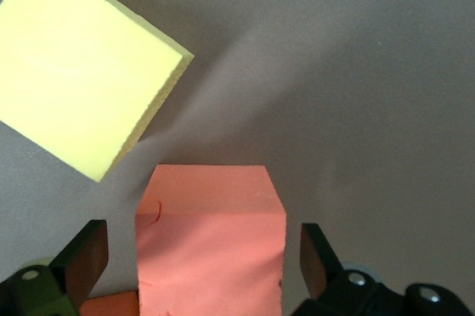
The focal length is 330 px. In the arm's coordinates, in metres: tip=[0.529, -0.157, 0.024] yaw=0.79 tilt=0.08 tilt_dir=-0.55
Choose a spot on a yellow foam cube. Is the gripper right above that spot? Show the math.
Yellow foam cube: pixel (66, 65)
Going straight down, the gripper lands at: (204, 240)
Gap right in the picture ≈ -0.046 m
Gap up in the picture ≈ 0.088 m
Picture right, in the arm's axes = (cos(yaw), sin(yaw)) = (cos(0.79), sin(0.79)) = (0.704, 0.710)
Picture up, in the arm's axes = (-sin(yaw), cos(yaw)) = (-0.710, 0.704)
Move = gap right × picture right + gap up × picture up = -0.046 × (0.704, 0.710) + 0.088 × (-0.710, 0.704) = (-0.095, 0.029) m
New position = tip + move = (0.529, -0.157) + (-0.095, 0.029) = (0.434, -0.128) m
Distance to move = √((-0.095)² + 0.029²) = 0.099 m
Lined up (within 0.02 m)? 0.099 ≥ 0.02, so no
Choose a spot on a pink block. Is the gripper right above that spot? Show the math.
Pink block: pixel (210, 222)
Going straight down, the gripper lands at: (204, 240)
Gap right in the picture ≈ 0.004 m
Gap up in the picture ≈ 0.023 m
Picture right, in the arm's axes = (cos(yaw), sin(yaw)) = (cos(0.79), sin(0.79)) = (0.704, 0.710)
Picture up, in the arm's axes = (-sin(yaw), cos(yaw)) = (-0.710, 0.704)
Move = gap right × picture right + gap up × picture up = 0.004 × (0.704, 0.710) + 0.023 × (-0.710, 0.704) = (-0.014, 0.019) m
New position = tip + move = (0.529, -0.157) + (-0.014, 0.019) = (0.515, -0.138) m
Distance to move = √((-0.014)² + 0.019²) = 0.024 m
Lined up (within 0.02 m)? 0.024 ≥ 0.02, so no
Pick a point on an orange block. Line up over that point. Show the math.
Orange block: pixel (121, 303)
Going straight down, the gripper lands at: (204, 240)
Gap right in the picture ≈ -0.054 m
Gap up in the picture ≈ -0.056 m
Picture right, in the arm's axes = (cos(yaw), sin(yaw)) = (cos(0.79), sin(0.79)) = (0.704, 0.710)
Picture up, in the arm's axes = (-sin(yaw), cos(yaw)) = (-0.710, 0.704)
Move = gap right × picture right + gap up × picture up = -0.054 × (0.704, 0.710) + (-0.056) × (-0.710, 0.704) = (0.002, -0.078) m
New position = tip + move = (0.529, -0.157) + (0.002, -0.078) = (0.531, -0.235) m
Distance to move = √(0.002² + (-0.078)²) = 0.078 m
Lined up to begin with (within 0.02 m)? 0.078 ≥ 0.02, so no
